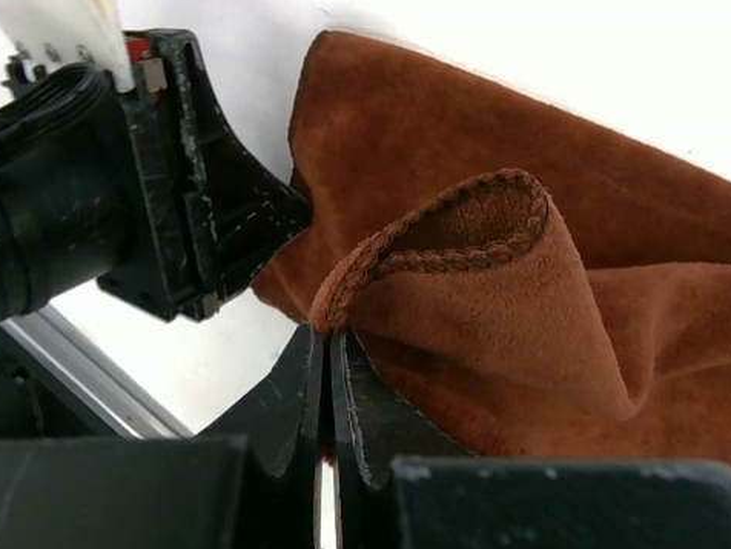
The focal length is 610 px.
At what distance from the camera does the point at 162,262 appear? 0.20 m
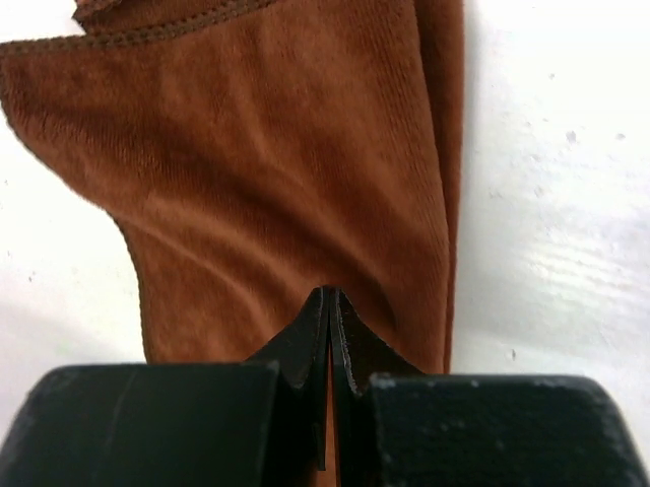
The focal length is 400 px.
At what distance from the camera does the point at 624,161 appear? 0.13 m
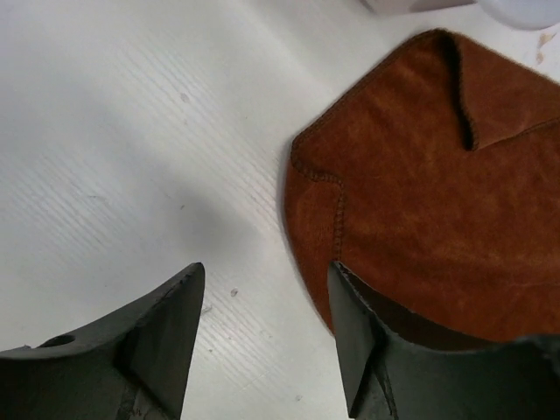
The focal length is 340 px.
At what distance from the camera does the point at 24,192 appear? 0.17 m
